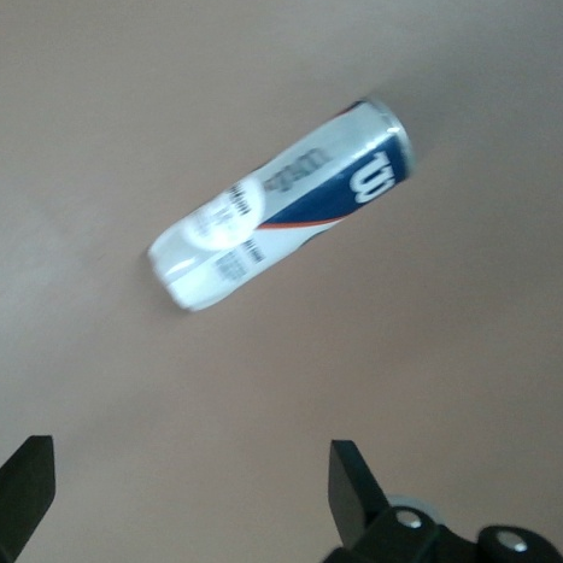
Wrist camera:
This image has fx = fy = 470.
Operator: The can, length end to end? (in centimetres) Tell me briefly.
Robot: The maximum extent of the can is roughly 21.5 centimeters.
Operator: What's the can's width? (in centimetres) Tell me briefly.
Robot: Side to side, the width of the can is about 6.9 centimeters.
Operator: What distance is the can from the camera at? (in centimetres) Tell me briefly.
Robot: The can lies at roughly 34.5 centimeters from the camera.
